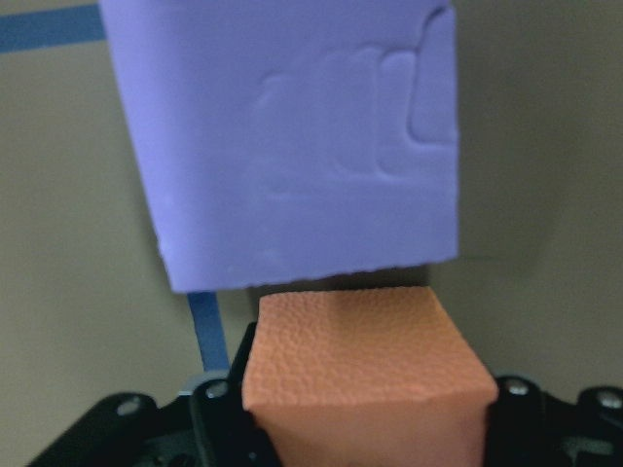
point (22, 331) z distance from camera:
6.5 in
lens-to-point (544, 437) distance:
3.4 in
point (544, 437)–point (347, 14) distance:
3.4 in
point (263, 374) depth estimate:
4.3 in
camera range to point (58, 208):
5.9 in
